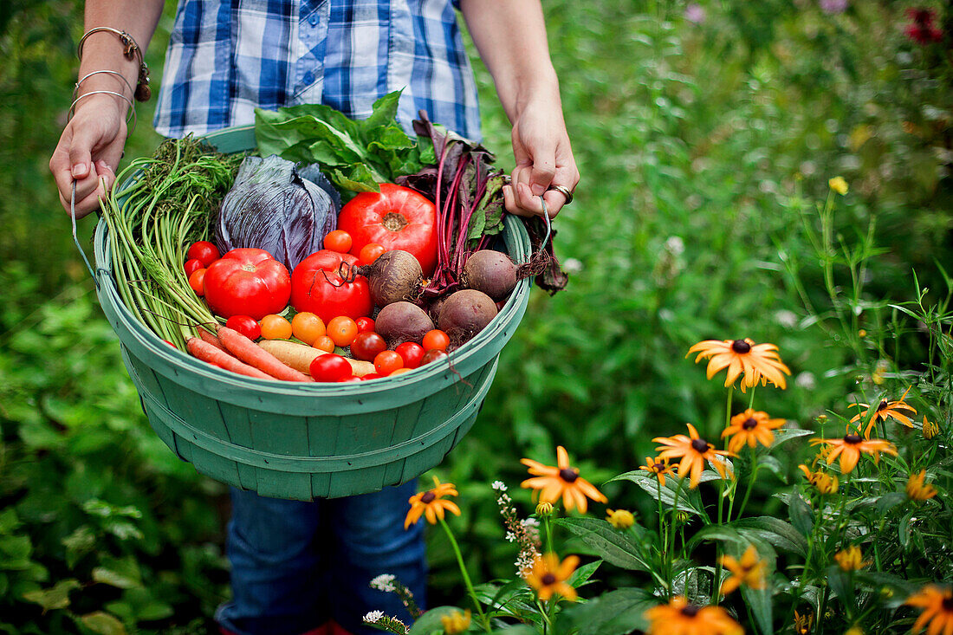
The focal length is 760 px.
Operator: Work out how far the orange carrot located at (258, 356) is from the camera's viewpoint.
(1) 700 mm (2) 159 mm (3) 333 mm
Robot: (1)
Operator: Let me check the distance from point (182, 46) to the orange carrot located at (258, 356).
(1) 223 mm (2) 125 mm (3) 400 mm (4) 70 mm
Robot: (3)
Operator: Would the beetroot located at (393, 277) be more than 500 mm from the camera in this shot?
(1) Yes (2) No
Robot: (1)
